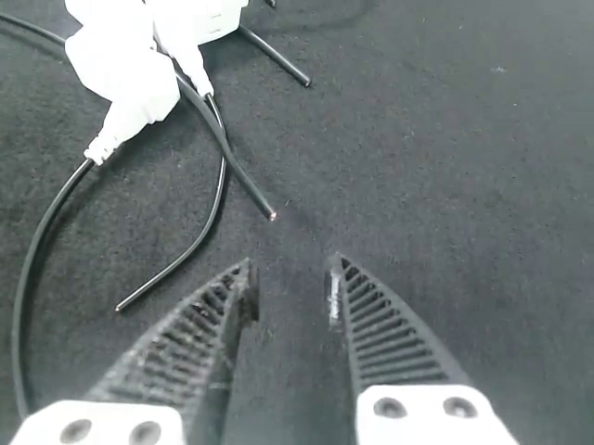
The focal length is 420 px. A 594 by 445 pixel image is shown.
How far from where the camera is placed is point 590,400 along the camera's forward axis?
0.184 meters

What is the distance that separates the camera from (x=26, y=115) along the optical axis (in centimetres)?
20.3

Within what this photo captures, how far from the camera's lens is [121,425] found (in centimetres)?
7.2

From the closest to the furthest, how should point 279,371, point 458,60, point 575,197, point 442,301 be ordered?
1. point 279,371
2. point 442,301
3. point 575,197
4. point 458,60

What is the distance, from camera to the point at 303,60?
9.73 inches

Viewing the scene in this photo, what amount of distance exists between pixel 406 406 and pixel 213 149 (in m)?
0.162

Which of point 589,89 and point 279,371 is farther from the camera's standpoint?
point 589,89

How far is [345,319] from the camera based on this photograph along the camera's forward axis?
106mm

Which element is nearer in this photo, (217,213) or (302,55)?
(217,213)

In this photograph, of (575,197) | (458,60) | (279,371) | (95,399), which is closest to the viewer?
(95,399)

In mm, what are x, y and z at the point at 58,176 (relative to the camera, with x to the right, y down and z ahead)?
(-106, -18, 192)

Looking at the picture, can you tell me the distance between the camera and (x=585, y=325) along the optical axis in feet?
0.656

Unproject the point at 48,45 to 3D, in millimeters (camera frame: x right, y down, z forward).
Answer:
(-128, -90, 223)

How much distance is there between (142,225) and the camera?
18.8 centimetres

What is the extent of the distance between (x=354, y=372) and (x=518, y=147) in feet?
0.674

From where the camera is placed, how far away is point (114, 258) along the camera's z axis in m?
0.180

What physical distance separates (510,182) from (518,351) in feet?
0.299

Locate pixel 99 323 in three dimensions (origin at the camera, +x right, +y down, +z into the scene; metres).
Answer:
(-0.076, 0.042, 0.169)

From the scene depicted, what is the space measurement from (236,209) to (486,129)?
0.154 m

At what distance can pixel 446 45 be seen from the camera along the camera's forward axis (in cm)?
27.2

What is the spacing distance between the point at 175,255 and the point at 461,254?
0.446 ft

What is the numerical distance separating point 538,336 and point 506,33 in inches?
8.02
